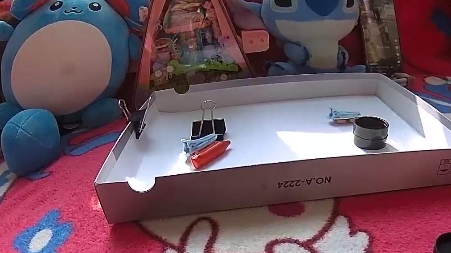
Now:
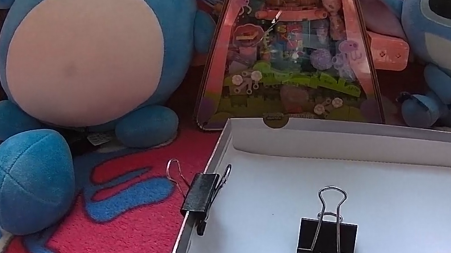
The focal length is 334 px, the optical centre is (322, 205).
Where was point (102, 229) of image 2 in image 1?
[78, 157]
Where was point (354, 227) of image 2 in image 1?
[222, 120]
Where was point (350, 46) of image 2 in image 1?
[225, 38]
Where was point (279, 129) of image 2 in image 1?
[184, 94]
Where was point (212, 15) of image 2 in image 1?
[139, 36]
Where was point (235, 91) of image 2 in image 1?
[157, 82]
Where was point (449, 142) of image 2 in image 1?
[296, 81]
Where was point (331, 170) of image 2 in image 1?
[218, 110]
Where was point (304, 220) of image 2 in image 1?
[194, 122]
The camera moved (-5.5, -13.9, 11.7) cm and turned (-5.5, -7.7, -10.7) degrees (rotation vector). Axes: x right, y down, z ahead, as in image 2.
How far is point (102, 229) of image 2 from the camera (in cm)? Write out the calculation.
In image 1: (78, 157)
Lens distortion: too large to triangulate
Depth by eye ≈ 18.9 cm
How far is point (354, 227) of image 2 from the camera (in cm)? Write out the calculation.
In image 1: (222, 120)
Lens distortion: too large to triangulate
Depth by eye ≈ 19.3 cm
